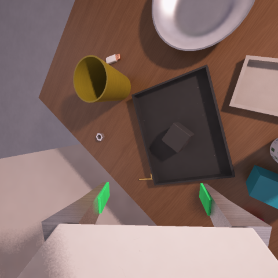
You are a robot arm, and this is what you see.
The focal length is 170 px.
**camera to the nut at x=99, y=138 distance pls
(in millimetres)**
About 468 mm

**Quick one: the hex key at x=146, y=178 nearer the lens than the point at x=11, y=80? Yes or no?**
Yes

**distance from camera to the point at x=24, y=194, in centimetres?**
About 60.2 cm

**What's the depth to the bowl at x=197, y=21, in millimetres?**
About 314 mm

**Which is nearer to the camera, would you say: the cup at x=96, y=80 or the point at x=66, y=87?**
The cup at x=96, y=80

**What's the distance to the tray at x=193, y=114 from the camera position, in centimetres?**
About 34.0 cm

